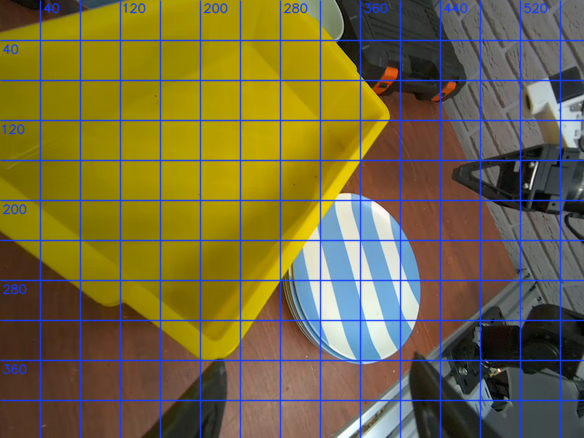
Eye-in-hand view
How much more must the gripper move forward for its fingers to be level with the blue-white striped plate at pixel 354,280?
22 cm in the pointing direction.

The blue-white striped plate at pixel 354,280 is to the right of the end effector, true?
yes

